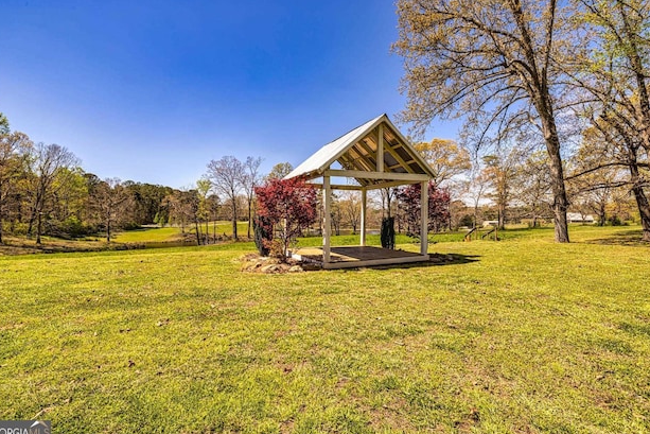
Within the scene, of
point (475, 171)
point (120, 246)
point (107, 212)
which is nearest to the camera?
point (475, 171)

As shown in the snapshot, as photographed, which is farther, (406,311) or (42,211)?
(42,211)

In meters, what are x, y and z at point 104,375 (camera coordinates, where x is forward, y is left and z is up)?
(3.03, 2.36, -1.69)

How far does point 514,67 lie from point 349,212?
3162 centimetres

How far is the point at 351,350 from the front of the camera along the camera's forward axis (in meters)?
3.62

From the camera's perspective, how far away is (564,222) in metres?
14.1

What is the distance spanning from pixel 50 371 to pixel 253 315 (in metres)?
2.51

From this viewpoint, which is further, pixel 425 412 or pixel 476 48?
pixel 476 48

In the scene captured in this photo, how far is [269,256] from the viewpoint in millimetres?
11008

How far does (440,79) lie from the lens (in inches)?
559

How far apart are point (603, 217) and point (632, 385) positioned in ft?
147

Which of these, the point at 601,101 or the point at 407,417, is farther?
the point at 601,101

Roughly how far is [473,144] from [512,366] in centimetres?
1522

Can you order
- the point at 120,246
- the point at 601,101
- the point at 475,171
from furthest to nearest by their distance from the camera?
the point at 120,246 → the point at 475,171 → the point at 601,101

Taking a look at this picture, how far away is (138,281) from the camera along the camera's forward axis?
730 cm

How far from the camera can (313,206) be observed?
9340mm

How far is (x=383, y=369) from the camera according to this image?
3.17 meters

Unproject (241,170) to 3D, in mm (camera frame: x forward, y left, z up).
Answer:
(36041, 10680, 5925)

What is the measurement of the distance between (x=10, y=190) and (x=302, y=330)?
35.0 m

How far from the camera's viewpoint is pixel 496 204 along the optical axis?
36692 millimetres

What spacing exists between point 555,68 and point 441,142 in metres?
17.5

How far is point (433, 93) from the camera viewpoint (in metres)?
14.7

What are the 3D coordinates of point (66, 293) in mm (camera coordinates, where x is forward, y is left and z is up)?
(6163, 5648, -1668)
